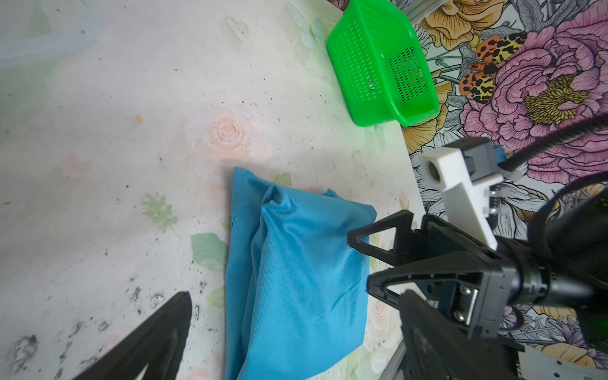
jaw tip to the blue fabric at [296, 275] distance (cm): 12.1
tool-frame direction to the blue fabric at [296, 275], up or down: down
